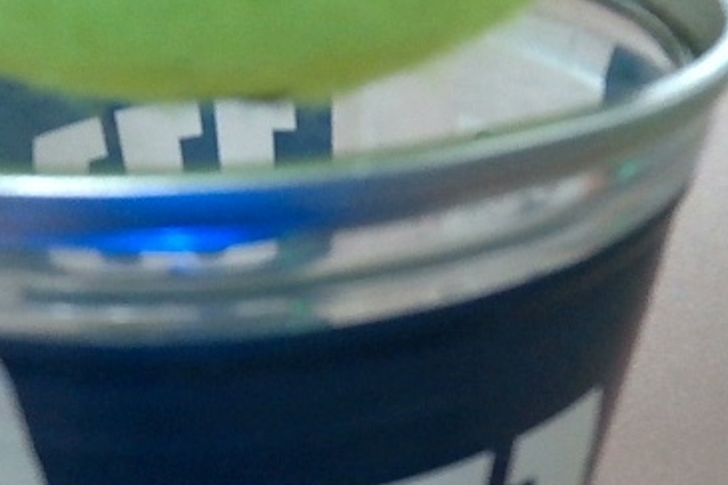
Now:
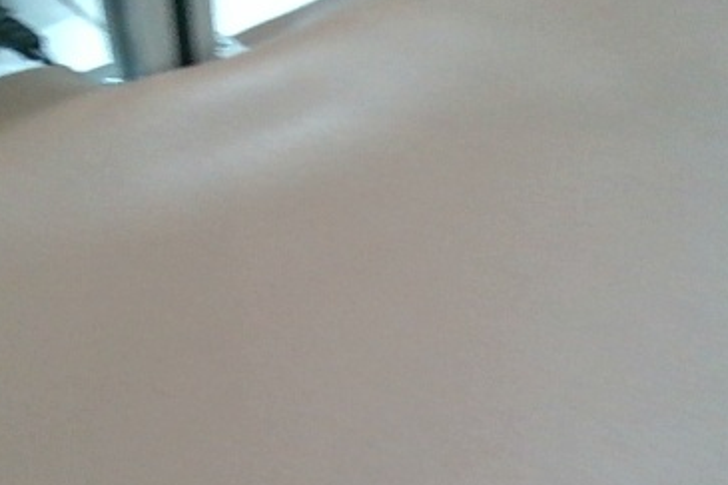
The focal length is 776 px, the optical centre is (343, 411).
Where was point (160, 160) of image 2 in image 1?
out of view
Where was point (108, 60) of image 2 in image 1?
out of view
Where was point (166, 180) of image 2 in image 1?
out of view
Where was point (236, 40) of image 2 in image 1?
out of view
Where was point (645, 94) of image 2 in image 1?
hidden
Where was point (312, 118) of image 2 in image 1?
out of view
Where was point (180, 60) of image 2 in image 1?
out of view
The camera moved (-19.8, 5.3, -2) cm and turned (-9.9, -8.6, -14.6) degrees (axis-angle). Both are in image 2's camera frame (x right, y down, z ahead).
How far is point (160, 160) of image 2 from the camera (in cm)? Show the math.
Match in image 1: out of view, so can't triangulate
Depth by eye ≈ 32.4 cm
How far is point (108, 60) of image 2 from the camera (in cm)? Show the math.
Match in image 1: out of view, so can't triangulate
Depth by eye ≈ 35.5 cm
